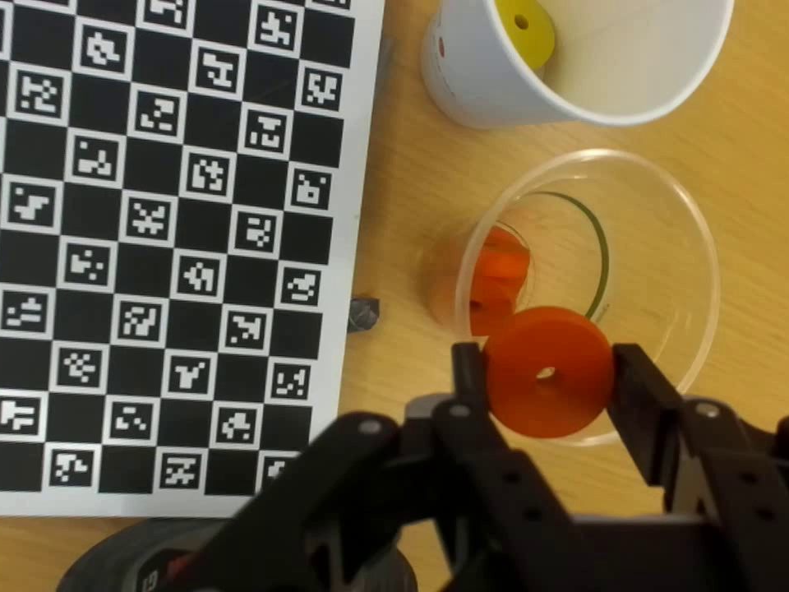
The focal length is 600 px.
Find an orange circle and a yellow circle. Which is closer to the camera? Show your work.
Orange circle: pixel (546, 390), depth: about 15.9 cm
Yellow circle: pixel (530, 29), depth: about 25.7 cm
Comparison: 15.9 < 25.7
Closer: orange circle
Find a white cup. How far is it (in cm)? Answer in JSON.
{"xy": [642, 49], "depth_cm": 21.4}
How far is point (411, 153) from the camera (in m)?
0.27
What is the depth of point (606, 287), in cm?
30.6
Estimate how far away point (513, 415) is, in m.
0.16
